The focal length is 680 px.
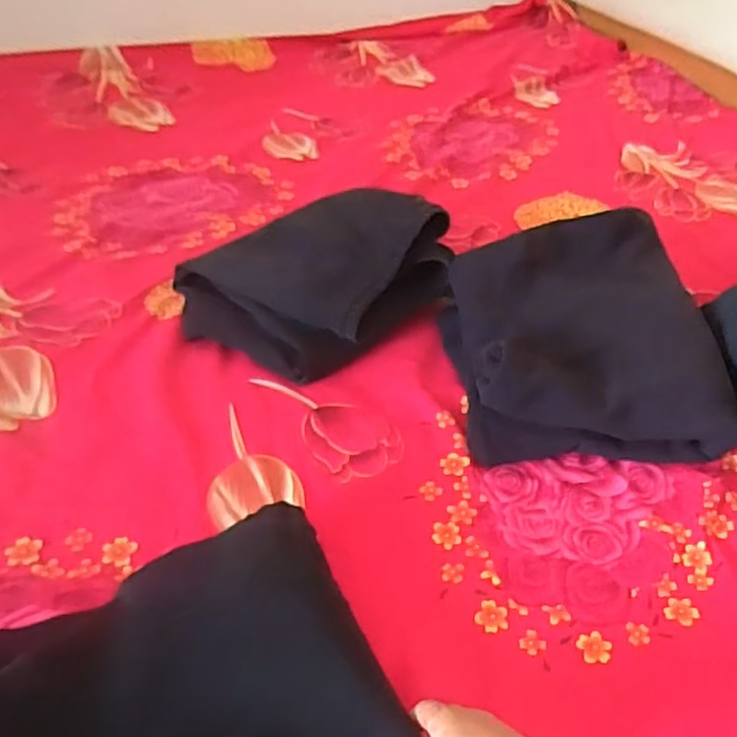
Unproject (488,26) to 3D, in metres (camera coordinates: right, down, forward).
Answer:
(0.308, -0.825, 1.821)

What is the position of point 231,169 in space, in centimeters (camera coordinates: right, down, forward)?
(-23.5, -34.1, 133.2)

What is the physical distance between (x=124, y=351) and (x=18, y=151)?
727 millimetres

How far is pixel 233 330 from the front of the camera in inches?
34.43

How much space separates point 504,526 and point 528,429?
11.5 cm

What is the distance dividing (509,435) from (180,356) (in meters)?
0.411

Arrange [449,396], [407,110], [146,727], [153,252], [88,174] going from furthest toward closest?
[407,110] > [88,174] > [153,252] > [449,396] > [146,727]

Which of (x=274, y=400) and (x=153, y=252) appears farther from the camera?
(x=153, y=252)

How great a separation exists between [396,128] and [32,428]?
0.944 m

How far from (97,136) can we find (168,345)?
0.748 m

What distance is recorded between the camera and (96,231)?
1162 mm

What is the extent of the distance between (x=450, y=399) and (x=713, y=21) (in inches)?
44.02

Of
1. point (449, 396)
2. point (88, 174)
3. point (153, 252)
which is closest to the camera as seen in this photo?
point (449, 396)

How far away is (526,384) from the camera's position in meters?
0.691

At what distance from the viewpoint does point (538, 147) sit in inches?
53.17

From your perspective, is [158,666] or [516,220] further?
[516,220]

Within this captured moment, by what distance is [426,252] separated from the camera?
2.909 feet

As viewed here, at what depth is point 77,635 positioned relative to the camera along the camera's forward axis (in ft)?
1.723

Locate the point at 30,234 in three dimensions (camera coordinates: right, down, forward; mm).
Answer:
(-510, -192, 1164)

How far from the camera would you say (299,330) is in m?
0.851

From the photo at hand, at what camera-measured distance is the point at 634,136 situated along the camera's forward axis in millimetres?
1367

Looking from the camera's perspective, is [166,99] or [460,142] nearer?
[460,142]

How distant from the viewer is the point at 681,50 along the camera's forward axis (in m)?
1.495
